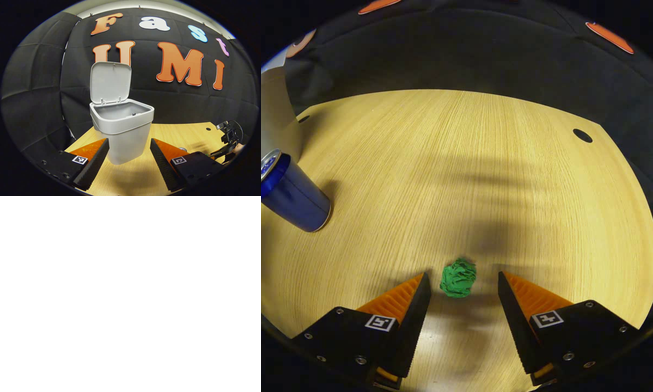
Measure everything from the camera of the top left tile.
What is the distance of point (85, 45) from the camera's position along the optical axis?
1.769 ft

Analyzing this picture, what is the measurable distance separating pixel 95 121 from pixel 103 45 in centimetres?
61.1

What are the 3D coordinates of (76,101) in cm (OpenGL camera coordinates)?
(-47.6, -3.4, -66.7)

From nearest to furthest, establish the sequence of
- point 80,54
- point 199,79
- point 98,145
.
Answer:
point 98,145
point 199,79
point 80,54

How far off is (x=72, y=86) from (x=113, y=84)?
45.5cm

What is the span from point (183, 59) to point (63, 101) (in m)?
1.042

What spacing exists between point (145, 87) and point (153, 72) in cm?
13.1

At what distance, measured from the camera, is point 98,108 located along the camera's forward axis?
38.2 cm

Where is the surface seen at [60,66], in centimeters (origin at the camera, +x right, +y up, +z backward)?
(-61.3, 32.0, -54.0)

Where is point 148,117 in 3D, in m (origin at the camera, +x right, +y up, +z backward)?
(0.061, -0.078, -0.292)

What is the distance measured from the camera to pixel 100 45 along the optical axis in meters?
0.530

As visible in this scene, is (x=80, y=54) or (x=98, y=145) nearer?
(x=98, y=145)

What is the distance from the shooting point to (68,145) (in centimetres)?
61.9

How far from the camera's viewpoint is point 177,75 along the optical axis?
509 mm

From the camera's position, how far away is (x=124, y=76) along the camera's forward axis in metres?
0.431

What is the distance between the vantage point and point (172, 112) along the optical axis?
2.015 feet

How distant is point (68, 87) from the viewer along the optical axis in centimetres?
60.7

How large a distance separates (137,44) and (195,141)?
0.853 metres

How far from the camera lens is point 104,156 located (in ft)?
0.326

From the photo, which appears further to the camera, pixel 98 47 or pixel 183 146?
pixel 98 47

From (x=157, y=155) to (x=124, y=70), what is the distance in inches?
16.30

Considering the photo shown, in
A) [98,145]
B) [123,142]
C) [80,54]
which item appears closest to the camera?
[98,145]
